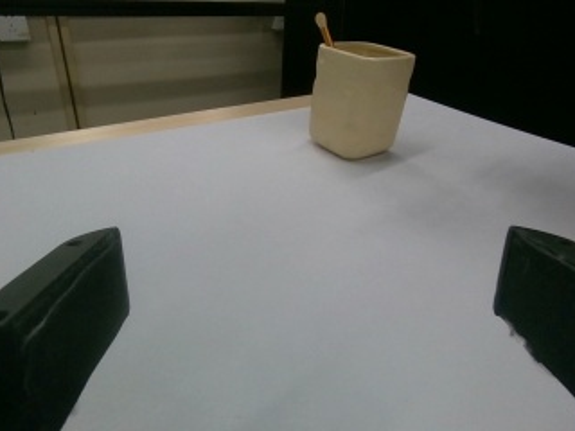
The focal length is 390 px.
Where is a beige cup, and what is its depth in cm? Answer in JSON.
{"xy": [365, 69], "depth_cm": 37.6}
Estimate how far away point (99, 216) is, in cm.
30.8
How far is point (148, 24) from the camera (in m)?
1.429
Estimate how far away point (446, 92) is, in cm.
106.9
